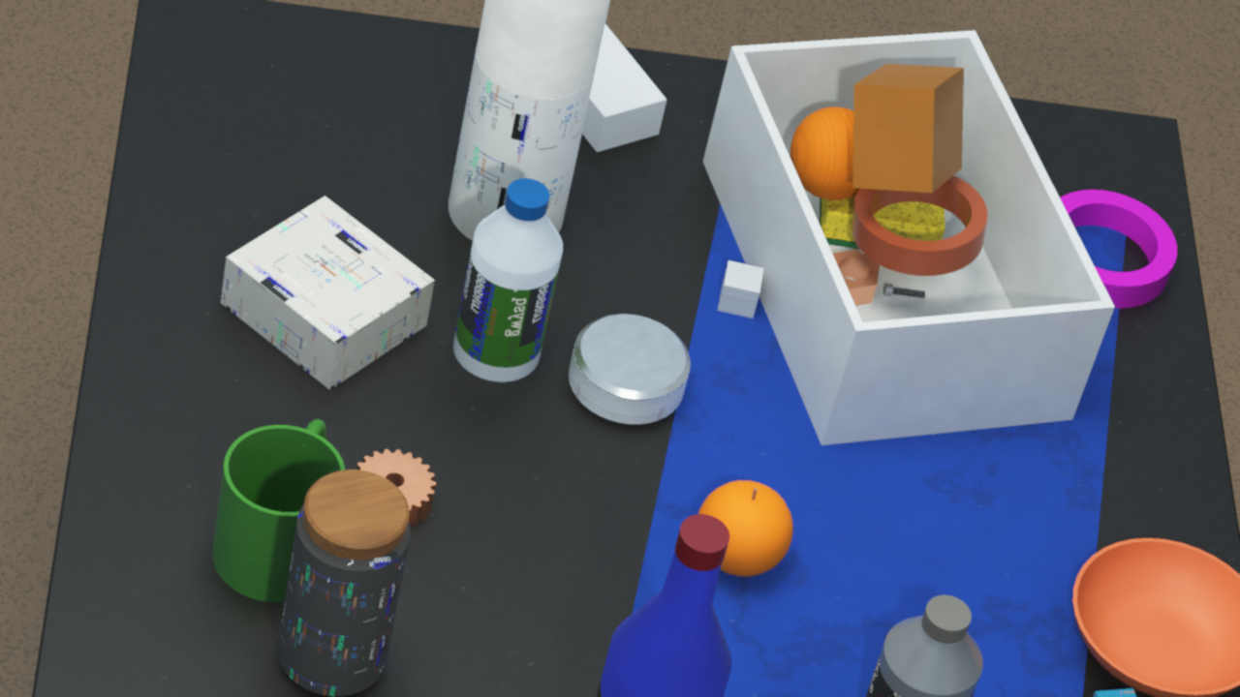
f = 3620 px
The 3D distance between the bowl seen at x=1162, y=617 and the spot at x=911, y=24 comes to 1.55 metres.
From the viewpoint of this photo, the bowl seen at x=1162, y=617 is 2.56 metres away.
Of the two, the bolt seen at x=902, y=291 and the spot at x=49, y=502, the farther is the spot at x=49, y=502.
